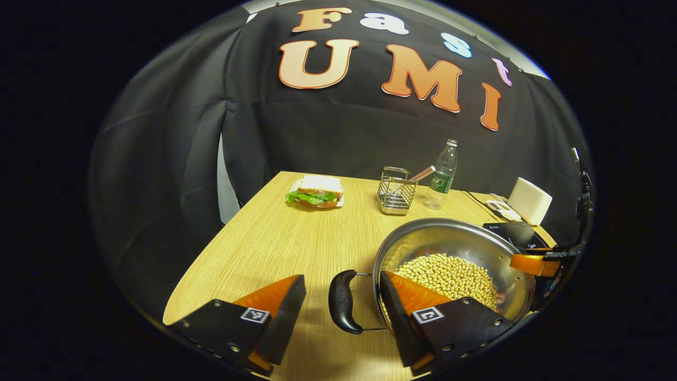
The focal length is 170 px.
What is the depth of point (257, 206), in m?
0.360
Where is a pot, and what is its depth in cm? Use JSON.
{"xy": [457, 238], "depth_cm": 23.1}
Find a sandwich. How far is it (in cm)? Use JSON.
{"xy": [318, 193], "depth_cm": 37.9}
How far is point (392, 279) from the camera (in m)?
0.120
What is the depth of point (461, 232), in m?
0.227
